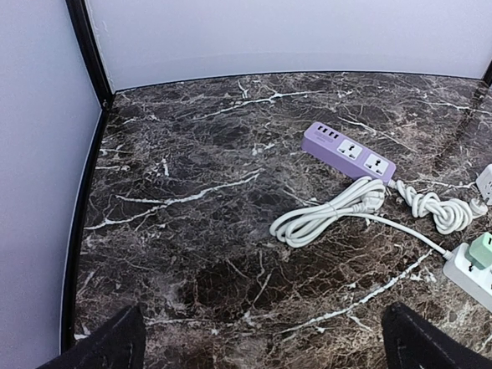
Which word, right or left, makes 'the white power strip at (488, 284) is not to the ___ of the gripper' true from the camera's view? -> Left.
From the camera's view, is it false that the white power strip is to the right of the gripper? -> No.
